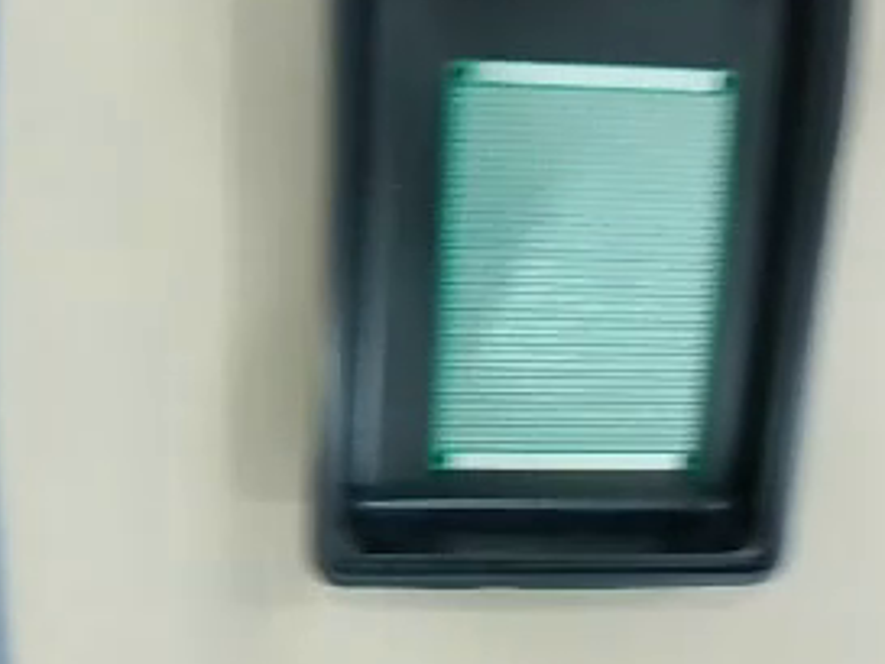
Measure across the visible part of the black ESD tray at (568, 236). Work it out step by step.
Physical span: about 12.9 cm
Endpoints: (336, 231), (819, 243)
Span in pixels = sqrt((819 - 336)^2 + (243 - 231)^2) = 483 px
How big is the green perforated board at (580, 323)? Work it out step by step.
Physical span: about 11.8 cm
Endpoints: (575, 466), (590, 65)
Span in pixels = sqrt((590 - 575)^2 + (466 - 65)^2) = 401 px
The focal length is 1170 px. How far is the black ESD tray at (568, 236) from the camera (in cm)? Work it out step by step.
Distance = focal length * physical span / span in pixels = 1170 * 12.9 / 483 = 31.2 cm
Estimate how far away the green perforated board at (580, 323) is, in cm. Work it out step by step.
Distance = focal length * physical span / span in pixels = 1170 * 11.8 / 401 = 34.4 cm
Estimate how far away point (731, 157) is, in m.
0.317
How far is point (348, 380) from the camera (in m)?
0.315
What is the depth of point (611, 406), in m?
0.341
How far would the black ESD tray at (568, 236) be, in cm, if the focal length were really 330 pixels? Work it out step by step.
Distance = focal length * physical span / span in pixels = 330 * 12.9 / 483 = 8.8 cm
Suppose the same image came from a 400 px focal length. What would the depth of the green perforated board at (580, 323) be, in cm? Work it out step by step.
Distance = focal length * physical span / span in pixels = 400 * 11.8 / 401 = 11.8 cm
